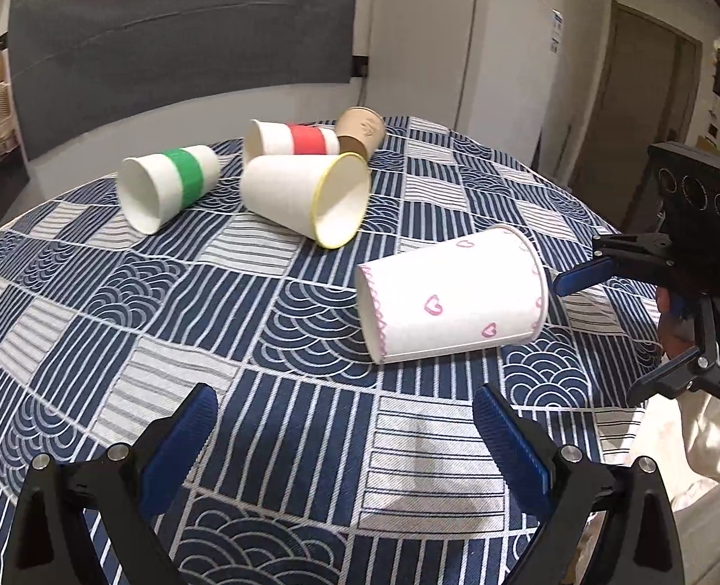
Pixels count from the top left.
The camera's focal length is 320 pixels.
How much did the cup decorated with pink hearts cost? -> Can't tell from the photo
I'd like the distance from the camera to the blue patterned tablecloth @ x=242, y=323. [cm] -> Approximately 18.2 cm.
For point x=367, y=80 and the point @ x=458, y=50, whose distance to the camera is larger? -> point x=367, y=80
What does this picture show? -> Several paper cups sit on a table covered with a blue and white patterned cloth, with black and blue gripper fingers in the foreground and another gripper at the right.
Between point x=367, y=80 and the blue patterned tablecloth @ x=242, y=323, how far is it, in cm? -> ~115.5 cm
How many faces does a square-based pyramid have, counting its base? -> Five faces
